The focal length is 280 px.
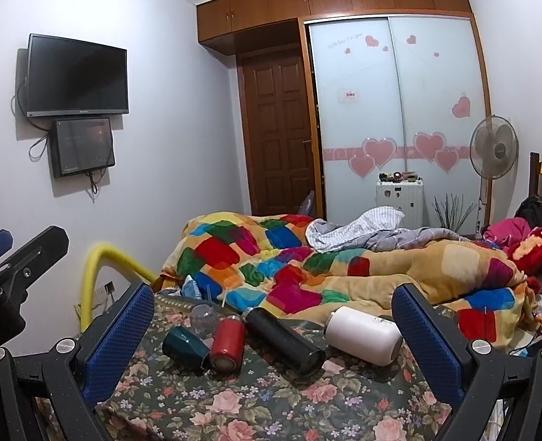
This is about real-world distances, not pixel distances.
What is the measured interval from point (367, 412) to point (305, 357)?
0.476 feet

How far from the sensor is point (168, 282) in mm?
1116

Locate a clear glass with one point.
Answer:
(202, 316)

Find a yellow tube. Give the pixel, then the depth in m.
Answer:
(89,279), 1.275 m

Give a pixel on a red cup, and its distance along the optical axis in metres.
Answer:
(227,342), 0.497 metres

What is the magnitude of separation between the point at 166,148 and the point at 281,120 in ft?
4.527

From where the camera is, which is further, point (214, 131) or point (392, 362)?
point (214, 131)

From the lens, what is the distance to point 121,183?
1.591 meters

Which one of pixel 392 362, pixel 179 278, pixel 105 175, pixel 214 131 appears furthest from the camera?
pixel 214 131

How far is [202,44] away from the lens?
2363 mm

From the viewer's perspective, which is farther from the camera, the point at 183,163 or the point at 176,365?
the point at 183,163

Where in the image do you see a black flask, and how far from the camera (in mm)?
(284, 342), 478 mm

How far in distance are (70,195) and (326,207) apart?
1.939m

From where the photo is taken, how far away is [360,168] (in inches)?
87.36

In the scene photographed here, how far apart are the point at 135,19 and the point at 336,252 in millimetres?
2030

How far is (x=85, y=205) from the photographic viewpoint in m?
1.324

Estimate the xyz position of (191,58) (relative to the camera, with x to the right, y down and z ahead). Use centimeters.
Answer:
(-73.1, -146.4, 221.4)

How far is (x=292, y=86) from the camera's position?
108.72 inches

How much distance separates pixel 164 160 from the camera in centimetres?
198.9

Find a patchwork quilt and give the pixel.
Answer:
[279,266]

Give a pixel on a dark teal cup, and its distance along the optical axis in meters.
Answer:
(186,344), 0.493 meters

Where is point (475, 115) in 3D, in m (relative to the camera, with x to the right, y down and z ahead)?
(1.662, -0.825, 1.738)

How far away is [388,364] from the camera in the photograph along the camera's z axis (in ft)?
1.393
